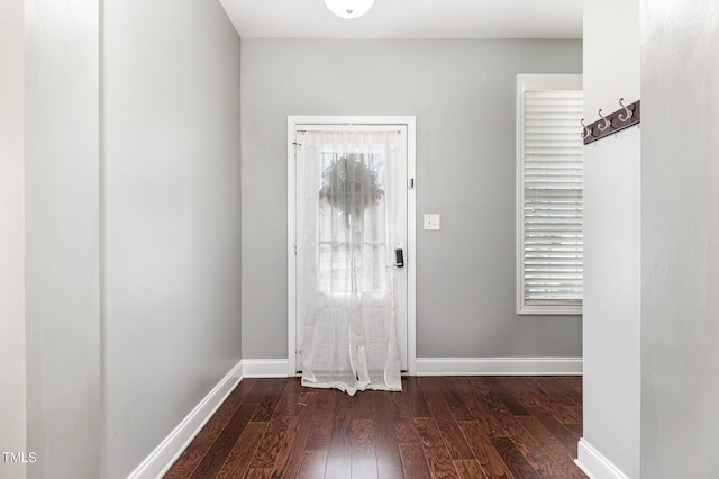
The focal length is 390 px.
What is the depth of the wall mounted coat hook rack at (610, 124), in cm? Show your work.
Endpoints: (582, 130), (640, 107)
True span ~ 26.7 cm
Apparent span = sqrt((640 - 582)**2 + (130 - 107)**2) = 62 px
Depth = focal length * true span / apparent span = 390 * 26.7 / 62 = 168.0 cm
